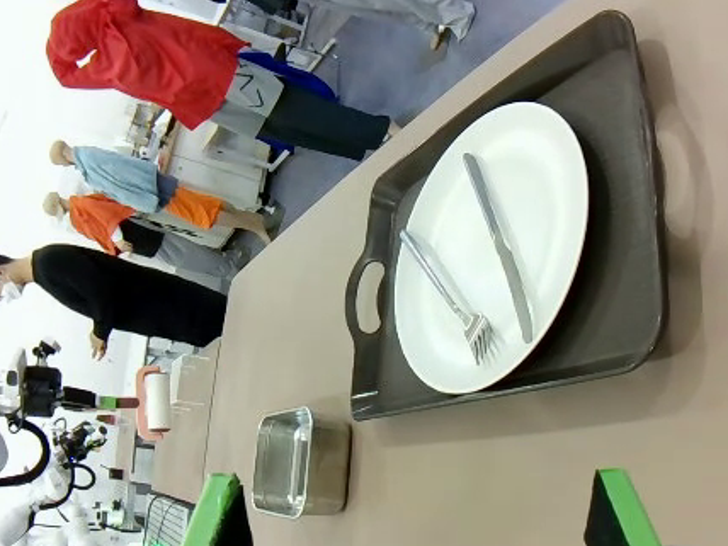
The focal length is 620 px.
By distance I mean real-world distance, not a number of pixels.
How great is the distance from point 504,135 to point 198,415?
1.860 metres

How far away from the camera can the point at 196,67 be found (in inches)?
86.66

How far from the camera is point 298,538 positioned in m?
0.742

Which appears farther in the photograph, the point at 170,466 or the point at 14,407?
the point at 170,466

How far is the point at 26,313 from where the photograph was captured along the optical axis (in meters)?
4.838

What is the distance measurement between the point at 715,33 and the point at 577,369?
26.3 cm

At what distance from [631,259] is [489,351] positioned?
0.144m

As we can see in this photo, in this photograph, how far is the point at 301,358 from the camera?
2.879ft

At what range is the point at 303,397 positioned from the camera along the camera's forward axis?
2.734 ft

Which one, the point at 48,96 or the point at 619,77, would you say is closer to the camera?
the point at 619,77

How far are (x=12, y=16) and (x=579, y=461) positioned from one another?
5.484 m

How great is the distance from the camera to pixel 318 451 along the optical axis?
642 mm

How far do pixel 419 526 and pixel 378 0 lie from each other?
2.181 meters

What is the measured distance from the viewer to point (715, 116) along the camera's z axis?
35.3cm

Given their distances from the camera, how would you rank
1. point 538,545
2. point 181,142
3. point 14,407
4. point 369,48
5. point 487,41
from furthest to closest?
point 181,142 → point 369,48 → point 487,41 → point 14,407 → point 538,545

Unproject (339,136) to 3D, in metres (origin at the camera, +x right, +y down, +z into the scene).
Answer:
(-0.109, -0.570, 2.548)

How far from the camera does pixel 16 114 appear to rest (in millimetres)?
4866

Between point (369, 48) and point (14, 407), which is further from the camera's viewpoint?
point (369, 48)

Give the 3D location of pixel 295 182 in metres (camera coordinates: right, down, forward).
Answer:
(-0.505, -0.655, 4.445)

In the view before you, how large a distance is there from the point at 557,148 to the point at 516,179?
0.054m

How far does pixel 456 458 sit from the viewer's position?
504mm

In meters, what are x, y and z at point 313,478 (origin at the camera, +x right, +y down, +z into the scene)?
(-0.056, 0.218, 0.632)

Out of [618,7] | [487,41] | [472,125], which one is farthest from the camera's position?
[487,41]
